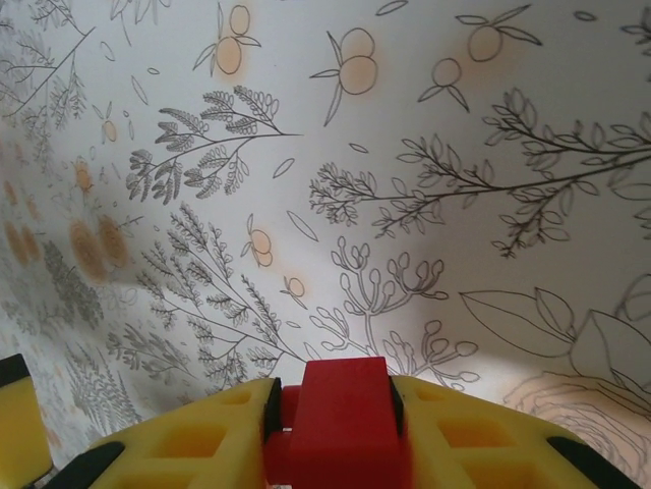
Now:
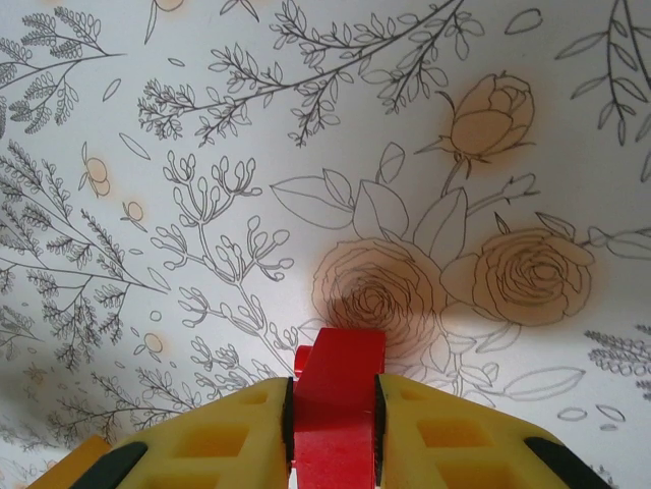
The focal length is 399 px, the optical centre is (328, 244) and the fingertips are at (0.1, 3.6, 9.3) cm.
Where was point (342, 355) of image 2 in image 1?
out of view
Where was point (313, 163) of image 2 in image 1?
[523, 279]
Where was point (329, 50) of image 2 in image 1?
[566, 153]
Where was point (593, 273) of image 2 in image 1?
out of view
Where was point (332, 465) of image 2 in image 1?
out of view
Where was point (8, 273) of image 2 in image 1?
[171, 314]
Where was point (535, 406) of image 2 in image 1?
out of view
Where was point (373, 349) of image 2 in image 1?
out of view
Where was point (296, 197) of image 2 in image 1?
[493, 311]
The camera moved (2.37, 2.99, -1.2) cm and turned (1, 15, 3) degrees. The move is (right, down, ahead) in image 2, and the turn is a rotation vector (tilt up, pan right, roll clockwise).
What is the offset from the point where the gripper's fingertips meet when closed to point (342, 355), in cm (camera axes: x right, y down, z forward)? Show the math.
Match in image 1: out of view, so can't triangulate
Depth by eye ≈ 10.5 cm
Right of the camera = (x - centre x) × depth / focal length = (342 - 328) × 10.5 / 399 = 0.4 cm
Down from the camera = (y - centre y) × depth / focal length = (355 - 244) × 10.5 / 399 = 2.9 cm
From the fingertips = (right, down, depth) - fingertips = (0.4, 2.9, 10.5) - (0.1, 3.6, 9.3) = (0.3, -0.7, 1.2) cm
Is that point where the fingertips would close? maybe
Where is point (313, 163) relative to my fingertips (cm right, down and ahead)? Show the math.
Match in image 1: (523, 279)
Lens distortion: small
With the camera's turn undone = (523, 279) rotated by (-1, -15, -3) degrees = (408, 276)
Parallax in y = 276 - 163 = 113 px
Pixels from centre = 276 - 244 = 32 px
Depth = (focal length × move down - pixels from centre × move ahead) / parallax = (399 × 2.99 - 32 × (-1.2)) / 113 = (1193.01 - (-38.4)) / 113 = 1231.41 / 113 = 10.9 cm
Right of the camera = (x - centre x) × depth / focal length = (313 - 328) × 10.9 / 399 = -0.4 cm
Down from the camera = (y - centre y) × depth / focal length = (163 - 244) × 10.9 / 399 = -2.2 cm
From the fingertips = (right, down, depth) - fingertips = (-0.4, -2.2, 10.9) - (0.1, 3.6, 9.3) = (-0.5, -5.8, 1.6) cm
Is that point where the fingertips would close? no
